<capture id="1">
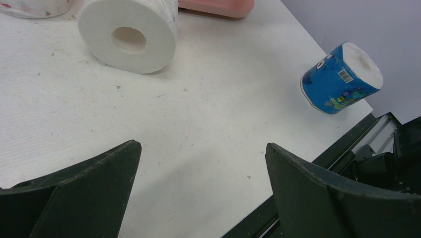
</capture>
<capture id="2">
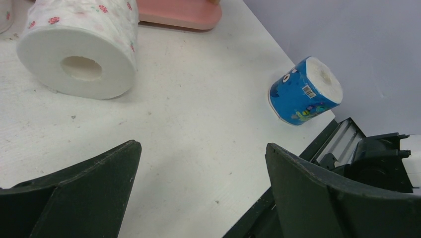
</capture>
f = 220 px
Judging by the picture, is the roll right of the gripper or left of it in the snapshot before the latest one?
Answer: left
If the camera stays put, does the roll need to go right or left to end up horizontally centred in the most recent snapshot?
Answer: left
